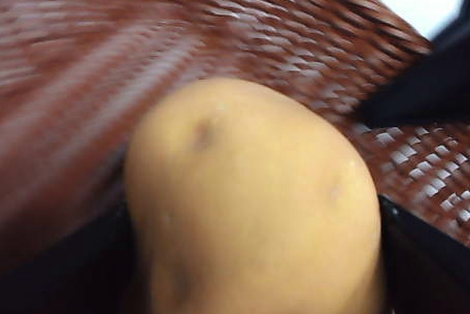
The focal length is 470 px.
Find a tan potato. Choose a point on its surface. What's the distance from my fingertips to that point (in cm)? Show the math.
Where the fingertips would meet: pixel (255, 213), depth: about 13.3 cm
Tan potato: pixel (259, 222), depth: about 9.1 cm
Forward = object depth - fingertip depth = 9.1 - 13.3 = -4.2 cm
Right of the fingertips: about 0.1 cm
Down from the fingertips: about -0.7 cm
Distance = sqrt(forward^2 + right^2 + down^2) = sqrt((-4.2)^2 + 0.1^2 + (-0.7)^2) = 4.3 cm
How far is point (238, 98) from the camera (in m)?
0.110
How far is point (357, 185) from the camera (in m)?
0.104
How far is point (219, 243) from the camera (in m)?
0.090
